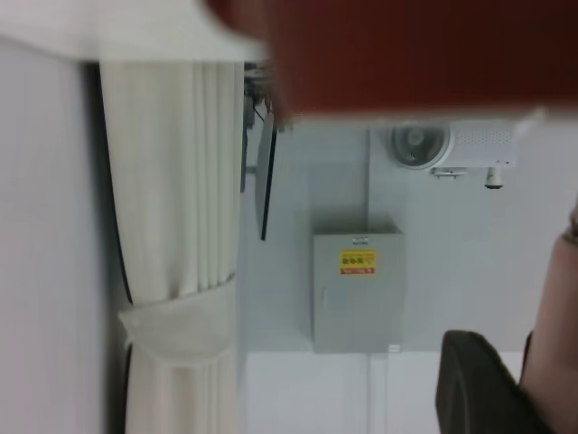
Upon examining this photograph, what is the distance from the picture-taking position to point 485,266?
10.862ft

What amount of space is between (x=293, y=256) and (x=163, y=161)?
8.637 ft

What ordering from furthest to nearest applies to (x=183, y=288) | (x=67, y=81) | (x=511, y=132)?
1. (x=511, y=132)
2. (x=183, y=288)
3. (x=67, y=81)

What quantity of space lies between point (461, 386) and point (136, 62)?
668 mm

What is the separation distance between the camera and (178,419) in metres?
0.776

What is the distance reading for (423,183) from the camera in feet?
10.662

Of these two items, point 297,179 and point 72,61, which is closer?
point 72,61

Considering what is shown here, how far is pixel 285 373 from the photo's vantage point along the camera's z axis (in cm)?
341.4

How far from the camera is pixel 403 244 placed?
3269 millimetres

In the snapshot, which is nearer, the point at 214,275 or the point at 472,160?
the point at 214,275

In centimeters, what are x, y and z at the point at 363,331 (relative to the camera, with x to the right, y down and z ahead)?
(48.2, 66.7, 334.3)

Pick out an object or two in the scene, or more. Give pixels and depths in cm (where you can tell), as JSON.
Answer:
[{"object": "pink spoon", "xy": [555, 344], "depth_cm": 11.4}, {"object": "red cup", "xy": [407, 54]}]

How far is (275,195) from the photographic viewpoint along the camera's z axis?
3293 mm

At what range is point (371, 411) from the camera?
3443 millimetres

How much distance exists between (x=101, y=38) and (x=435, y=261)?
3.008 m

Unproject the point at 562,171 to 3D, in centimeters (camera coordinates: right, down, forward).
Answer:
(162.4, -29.4, 324.1)

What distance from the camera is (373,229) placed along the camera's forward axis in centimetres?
328.9

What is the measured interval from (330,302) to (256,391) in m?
0.731
